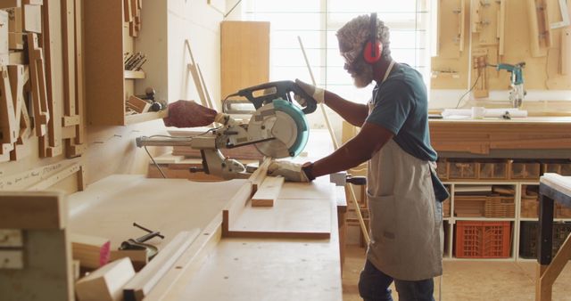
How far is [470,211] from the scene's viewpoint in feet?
15.4

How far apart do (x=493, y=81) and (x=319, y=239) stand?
14.2ft

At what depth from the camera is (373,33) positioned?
94.0 inches

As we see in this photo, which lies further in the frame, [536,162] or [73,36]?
[536,162]

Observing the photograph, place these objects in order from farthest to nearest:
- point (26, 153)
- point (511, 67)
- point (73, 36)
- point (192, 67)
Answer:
point (511, 67) > point (192, 67) > point (73, 36) > point (26, 153)

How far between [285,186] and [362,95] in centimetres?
338

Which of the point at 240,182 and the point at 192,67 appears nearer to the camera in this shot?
the point at 240,182

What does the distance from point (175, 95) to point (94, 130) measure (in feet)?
3.31

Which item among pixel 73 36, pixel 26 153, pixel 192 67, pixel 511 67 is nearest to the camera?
pixel 26 153

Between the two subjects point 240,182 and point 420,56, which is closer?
point 240,182

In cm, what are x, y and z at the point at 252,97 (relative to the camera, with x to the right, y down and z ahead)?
(-14, -23, 264)

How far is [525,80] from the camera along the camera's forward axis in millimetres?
5574

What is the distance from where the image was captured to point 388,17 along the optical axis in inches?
227

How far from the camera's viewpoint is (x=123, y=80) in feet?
8.55

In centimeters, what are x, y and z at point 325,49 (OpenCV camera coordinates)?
(37, -94, 575)

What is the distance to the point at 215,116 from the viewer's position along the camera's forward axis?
2795 millimetres

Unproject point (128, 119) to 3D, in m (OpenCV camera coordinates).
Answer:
(-0.68, -0.13, 2.66)

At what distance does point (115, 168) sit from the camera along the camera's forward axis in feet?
9.69

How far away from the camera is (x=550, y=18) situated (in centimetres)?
542

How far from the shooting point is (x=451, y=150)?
4578mm

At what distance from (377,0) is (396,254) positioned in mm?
3857

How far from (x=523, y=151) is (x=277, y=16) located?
8.32 ft

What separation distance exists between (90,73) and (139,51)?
0.77 meters
